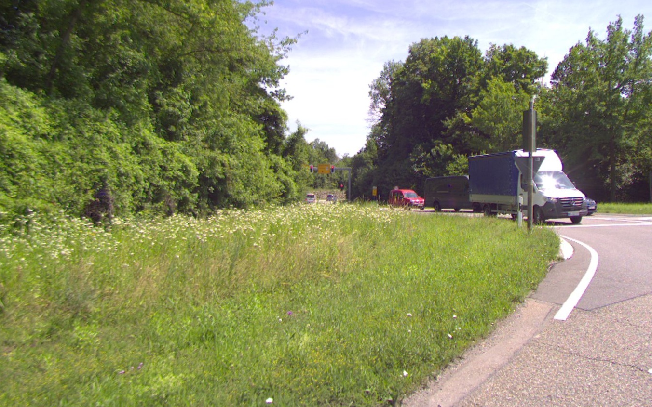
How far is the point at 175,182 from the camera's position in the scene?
1405 cm

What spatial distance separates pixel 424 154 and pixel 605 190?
22.6 metres

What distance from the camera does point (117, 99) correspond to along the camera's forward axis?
12.7 meters

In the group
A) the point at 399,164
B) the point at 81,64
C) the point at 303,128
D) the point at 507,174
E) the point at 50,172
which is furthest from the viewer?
the point at 399,164

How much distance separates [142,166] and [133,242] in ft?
17.2

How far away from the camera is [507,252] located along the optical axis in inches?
382

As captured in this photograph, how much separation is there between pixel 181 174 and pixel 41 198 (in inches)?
228

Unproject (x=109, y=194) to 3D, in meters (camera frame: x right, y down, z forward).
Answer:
(-4.83, -0.20, 10.91)

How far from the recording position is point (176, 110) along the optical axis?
49.8ft

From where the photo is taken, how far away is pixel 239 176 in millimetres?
18153

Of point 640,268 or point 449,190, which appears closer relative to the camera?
point 640,268

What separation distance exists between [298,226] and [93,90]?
7091mm

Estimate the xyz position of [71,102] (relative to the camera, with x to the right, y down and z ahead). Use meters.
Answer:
(-6.14, -2.34, 11.71)

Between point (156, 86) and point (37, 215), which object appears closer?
point (37, 215)

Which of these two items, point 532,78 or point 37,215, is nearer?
point 37,215

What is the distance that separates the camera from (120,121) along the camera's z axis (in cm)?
1268

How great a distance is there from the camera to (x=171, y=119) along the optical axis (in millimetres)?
15655

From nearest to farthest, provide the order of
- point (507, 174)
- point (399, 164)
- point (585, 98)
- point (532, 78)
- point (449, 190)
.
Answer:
point (507, 174), point (449, 190), point (585, 98), point (532, 78), point (399, 164)

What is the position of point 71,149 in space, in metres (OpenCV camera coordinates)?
(-5.68, -1.17, 10.86)

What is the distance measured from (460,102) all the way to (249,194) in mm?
49908

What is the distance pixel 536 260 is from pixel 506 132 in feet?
141

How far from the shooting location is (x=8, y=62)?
13.5m

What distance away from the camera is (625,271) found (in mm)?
8013
